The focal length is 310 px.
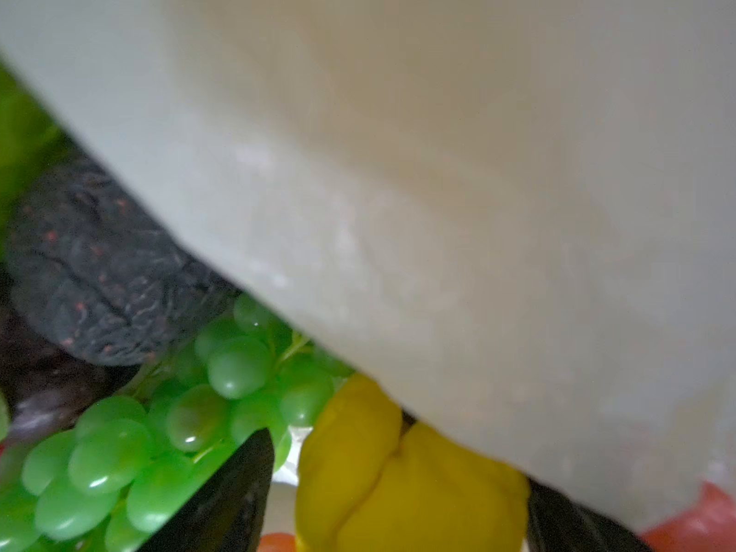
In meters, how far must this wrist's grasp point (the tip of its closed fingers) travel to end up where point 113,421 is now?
0.08

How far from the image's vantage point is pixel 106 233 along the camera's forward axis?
0.07 meters

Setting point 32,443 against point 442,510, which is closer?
point 442,510

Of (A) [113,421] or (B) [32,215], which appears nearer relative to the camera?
(B) [32,215]

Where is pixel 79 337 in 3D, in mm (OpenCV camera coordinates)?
(-71, 14, 82)

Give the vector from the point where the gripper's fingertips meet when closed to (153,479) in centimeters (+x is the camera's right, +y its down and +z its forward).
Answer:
(-6.8, 0.7, 0.0)

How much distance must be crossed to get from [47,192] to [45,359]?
0.164ft

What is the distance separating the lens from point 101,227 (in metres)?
0.07

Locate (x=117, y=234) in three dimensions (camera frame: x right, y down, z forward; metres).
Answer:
(-0.057, -0.009, 0.075)

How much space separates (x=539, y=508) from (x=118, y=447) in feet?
0.37

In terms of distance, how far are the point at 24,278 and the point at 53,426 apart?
5.2 centimetres

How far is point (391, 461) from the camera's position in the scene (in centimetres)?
7.7

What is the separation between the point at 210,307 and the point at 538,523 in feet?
0.31

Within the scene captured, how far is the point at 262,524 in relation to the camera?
0.08m

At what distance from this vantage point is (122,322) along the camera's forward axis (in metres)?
0.08

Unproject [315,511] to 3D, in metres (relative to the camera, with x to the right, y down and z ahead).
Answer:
(-0.011, 0.049, 0.072)

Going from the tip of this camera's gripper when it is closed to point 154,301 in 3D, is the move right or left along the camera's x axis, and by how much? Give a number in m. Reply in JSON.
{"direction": "left", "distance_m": 0.058}

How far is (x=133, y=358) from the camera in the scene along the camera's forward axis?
3.43 inches

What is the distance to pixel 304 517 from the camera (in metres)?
0.07

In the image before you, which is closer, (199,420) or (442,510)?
(442,510)

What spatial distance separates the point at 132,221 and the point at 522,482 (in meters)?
0.11

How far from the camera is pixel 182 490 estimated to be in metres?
0.10

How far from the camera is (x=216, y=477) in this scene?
0.247 feet

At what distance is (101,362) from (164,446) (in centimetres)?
3.2
